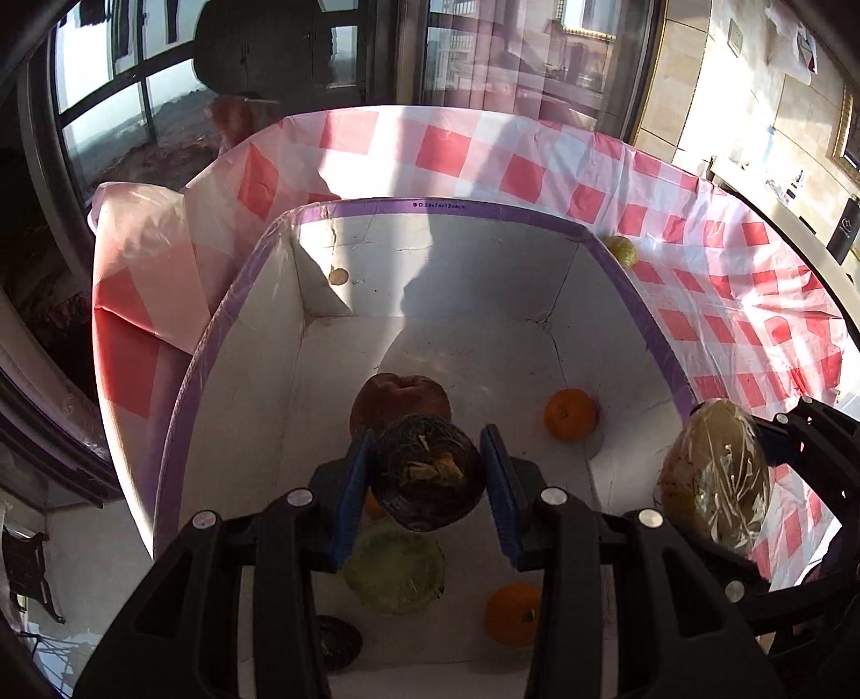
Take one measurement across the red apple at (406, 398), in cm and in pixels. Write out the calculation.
True size ≈ 6.0 cm
Edges: (351, 410), (444, 391)
Size in the image = √((444 - 351)² + (410 - 391)²) = 95 px
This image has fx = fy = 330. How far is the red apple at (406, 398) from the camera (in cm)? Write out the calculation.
Distance = focal length × true size / size in the image = 330 × 6.0 / 95 = 20.8 cm
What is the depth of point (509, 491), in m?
0.082
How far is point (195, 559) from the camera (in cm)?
4.9
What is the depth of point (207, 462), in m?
0.132
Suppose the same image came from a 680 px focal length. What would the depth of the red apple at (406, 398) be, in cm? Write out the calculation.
Distance = focal length × true size / size in the image = 680 × 6.0 / 95 = 42.9 cm
